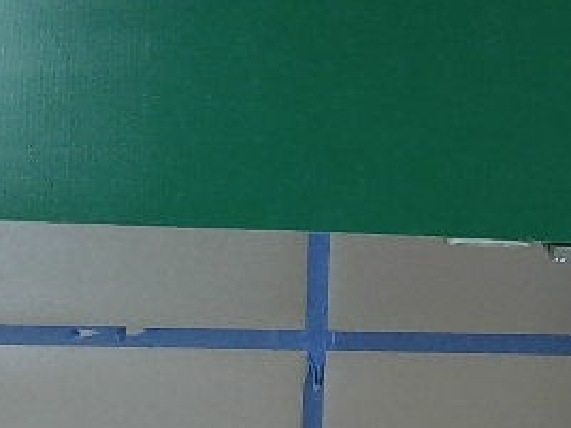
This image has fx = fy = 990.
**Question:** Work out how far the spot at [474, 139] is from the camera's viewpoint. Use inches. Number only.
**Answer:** 14.0

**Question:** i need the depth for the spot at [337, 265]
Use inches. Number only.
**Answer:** 17.7

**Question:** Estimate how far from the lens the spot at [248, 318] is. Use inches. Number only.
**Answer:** 18.1

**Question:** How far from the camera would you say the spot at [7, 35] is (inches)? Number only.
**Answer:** 14.1

